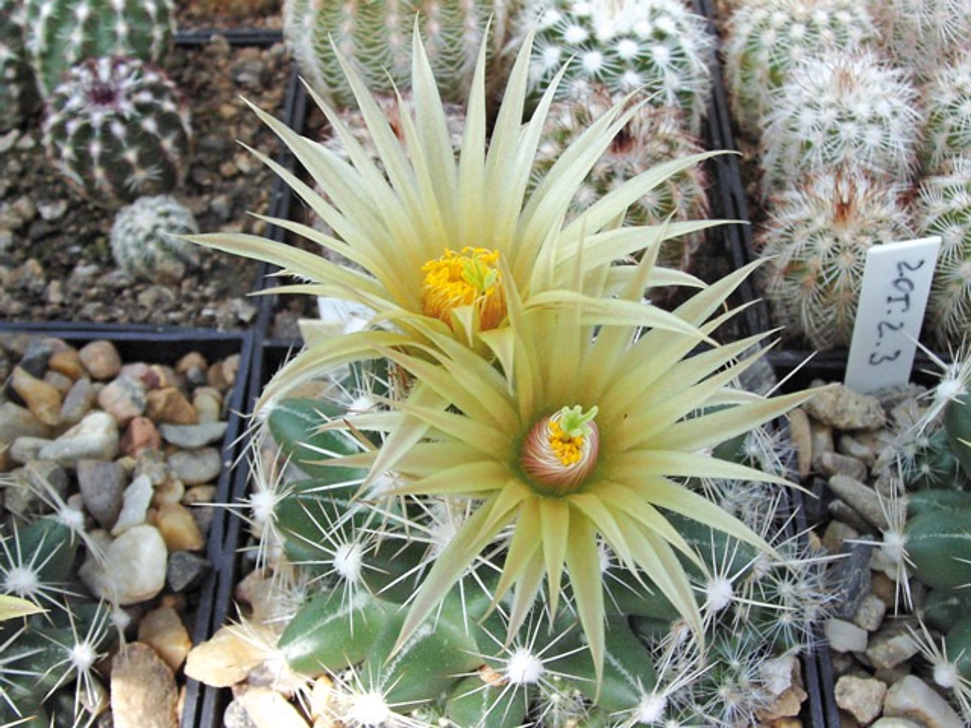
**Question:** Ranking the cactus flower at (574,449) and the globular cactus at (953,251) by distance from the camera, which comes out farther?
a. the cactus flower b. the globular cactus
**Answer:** b.

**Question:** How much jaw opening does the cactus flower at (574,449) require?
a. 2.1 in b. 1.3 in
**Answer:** a.

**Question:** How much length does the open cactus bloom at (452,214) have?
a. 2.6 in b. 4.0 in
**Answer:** a.

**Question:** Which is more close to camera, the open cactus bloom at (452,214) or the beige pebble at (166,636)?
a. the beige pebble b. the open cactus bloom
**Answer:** b.

